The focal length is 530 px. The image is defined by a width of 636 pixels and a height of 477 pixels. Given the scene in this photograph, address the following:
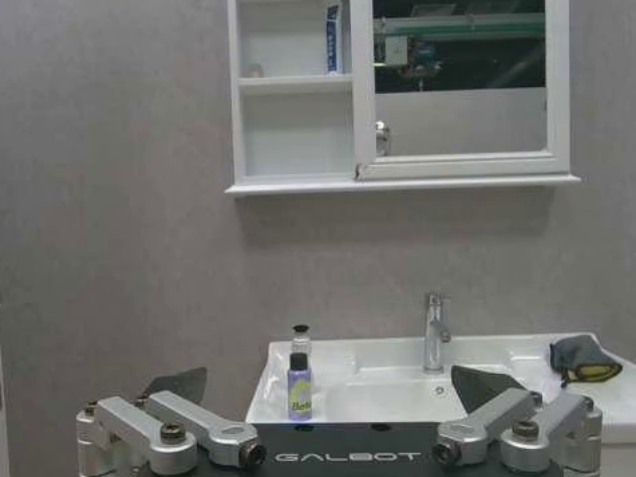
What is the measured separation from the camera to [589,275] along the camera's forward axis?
4.069ft

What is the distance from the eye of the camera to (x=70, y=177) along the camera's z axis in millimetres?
1233

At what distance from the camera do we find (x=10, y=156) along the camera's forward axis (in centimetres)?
123.0

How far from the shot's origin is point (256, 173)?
1.24 meters

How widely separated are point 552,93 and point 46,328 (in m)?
1.30

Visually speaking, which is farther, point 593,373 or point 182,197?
point 182,197

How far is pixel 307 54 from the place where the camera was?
1211 mm

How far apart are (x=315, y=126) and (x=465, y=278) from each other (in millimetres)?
506

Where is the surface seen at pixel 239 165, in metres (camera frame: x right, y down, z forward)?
(-0.174, -0.162, 1.152)

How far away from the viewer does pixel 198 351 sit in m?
1.26

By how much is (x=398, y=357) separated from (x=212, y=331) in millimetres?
453

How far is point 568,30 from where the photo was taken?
1.12 metres

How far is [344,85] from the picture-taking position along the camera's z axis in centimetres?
116.4

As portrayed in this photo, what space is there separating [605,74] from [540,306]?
0.56 metres

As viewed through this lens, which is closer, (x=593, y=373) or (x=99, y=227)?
(x=593, y=373)

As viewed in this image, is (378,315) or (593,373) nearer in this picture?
(593,373)

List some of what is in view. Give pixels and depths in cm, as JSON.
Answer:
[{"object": "purple bottle", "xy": [299, 390], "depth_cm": 91.0}]

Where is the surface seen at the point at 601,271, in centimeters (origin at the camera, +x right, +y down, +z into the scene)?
(67.7, 7.8, 123.9)
